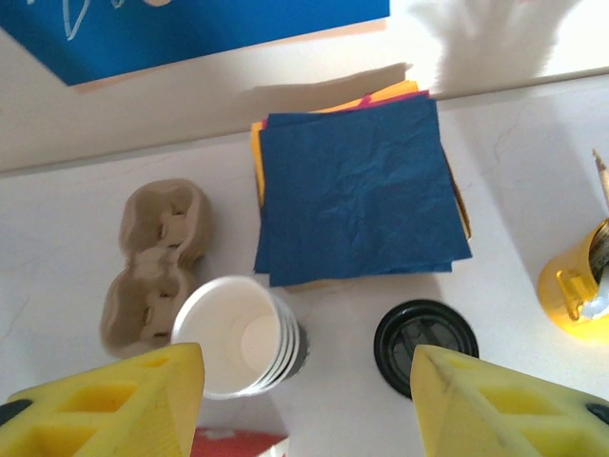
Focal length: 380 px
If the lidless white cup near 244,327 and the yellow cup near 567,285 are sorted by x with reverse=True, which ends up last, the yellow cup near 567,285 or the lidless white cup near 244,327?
the lidless white cup

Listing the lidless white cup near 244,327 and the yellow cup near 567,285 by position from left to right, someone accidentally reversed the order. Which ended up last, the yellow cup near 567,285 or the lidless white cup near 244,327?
the lidless white cup

